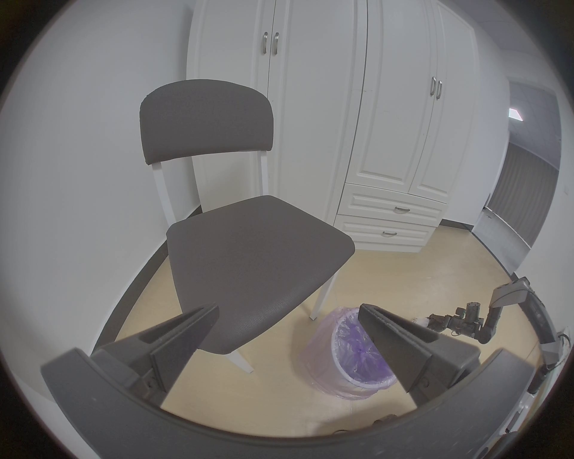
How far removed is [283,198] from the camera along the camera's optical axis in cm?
81.0

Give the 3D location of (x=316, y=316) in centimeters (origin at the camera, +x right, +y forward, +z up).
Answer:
(12.5, 59.0, -36.1)

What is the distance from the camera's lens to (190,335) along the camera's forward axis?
0.061 metres

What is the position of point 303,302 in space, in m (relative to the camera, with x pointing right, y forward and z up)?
(0.081, 0.677, -0.338)

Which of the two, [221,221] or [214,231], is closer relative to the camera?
[214,231]

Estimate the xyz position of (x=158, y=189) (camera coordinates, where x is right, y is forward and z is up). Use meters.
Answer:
(-0.334, 0.325, 0.107)

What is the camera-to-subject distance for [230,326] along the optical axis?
0.613 ft

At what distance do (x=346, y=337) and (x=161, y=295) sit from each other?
2.723 feet

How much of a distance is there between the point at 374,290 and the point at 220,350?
82.1 centimetres

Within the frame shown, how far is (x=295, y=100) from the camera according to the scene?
533 mm

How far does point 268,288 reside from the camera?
0.245 m

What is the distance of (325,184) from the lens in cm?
75.1

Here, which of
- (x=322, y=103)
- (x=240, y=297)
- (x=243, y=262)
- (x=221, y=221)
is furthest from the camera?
(x=322, y=103)

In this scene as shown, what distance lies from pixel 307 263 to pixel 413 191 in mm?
854

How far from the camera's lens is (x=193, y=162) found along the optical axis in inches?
27.27

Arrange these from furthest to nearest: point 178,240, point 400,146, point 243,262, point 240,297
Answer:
point 400,146 → point 178,240 → point 243,262 → point 240,297

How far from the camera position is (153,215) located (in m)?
0.685

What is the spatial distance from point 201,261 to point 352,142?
0.743 metres

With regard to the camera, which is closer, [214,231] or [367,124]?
[214,231]

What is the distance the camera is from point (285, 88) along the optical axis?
1.652 ft

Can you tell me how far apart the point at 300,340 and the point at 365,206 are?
2.420 feet

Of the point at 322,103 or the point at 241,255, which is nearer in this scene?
the point at 241,255

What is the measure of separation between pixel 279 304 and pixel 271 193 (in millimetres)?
651
